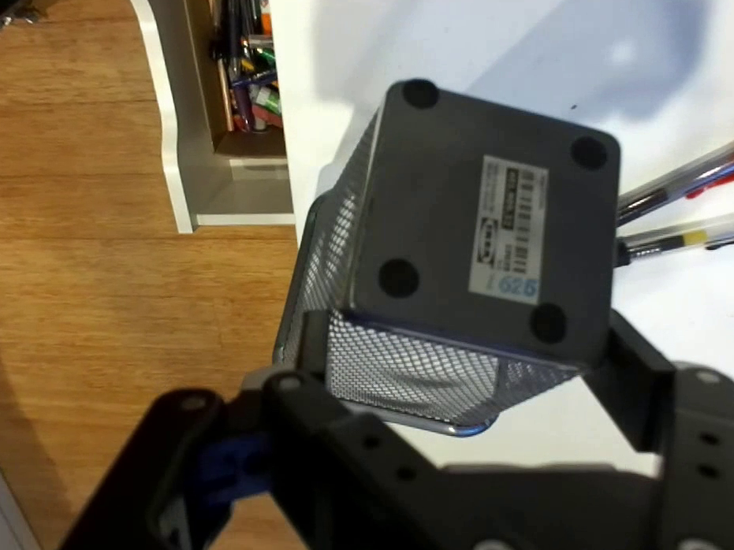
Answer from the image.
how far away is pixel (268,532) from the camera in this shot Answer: 1.58 m
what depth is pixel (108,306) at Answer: 1.30 m
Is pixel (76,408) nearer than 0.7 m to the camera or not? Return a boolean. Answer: false
